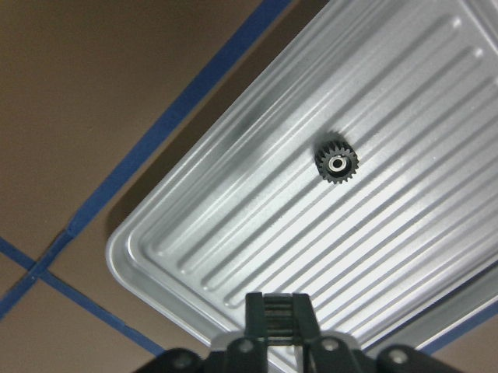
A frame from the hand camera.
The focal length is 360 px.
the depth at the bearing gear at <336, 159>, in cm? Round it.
approx. 19 centimeters
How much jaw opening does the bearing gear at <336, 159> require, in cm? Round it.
approx. 2 centimeters
